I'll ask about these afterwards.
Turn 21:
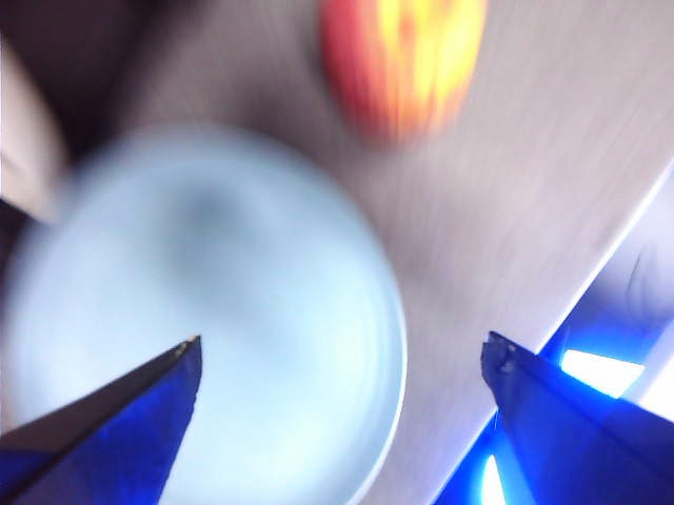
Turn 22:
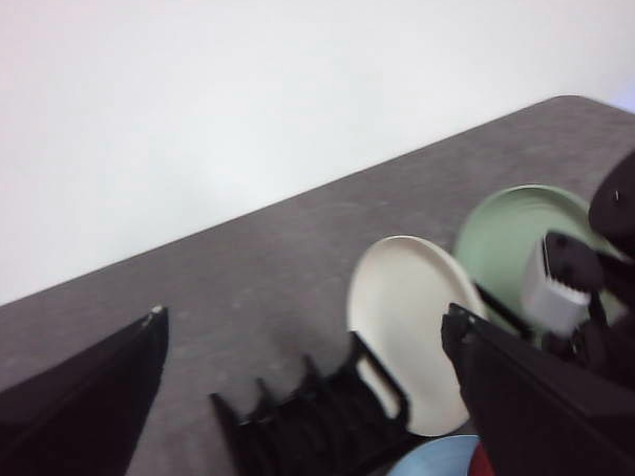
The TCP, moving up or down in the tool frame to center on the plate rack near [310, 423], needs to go 32.4 cm down.
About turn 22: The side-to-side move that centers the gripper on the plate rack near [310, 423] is 0.3 cm to the right.
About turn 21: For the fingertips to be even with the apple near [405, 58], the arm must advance 8.9 cm.
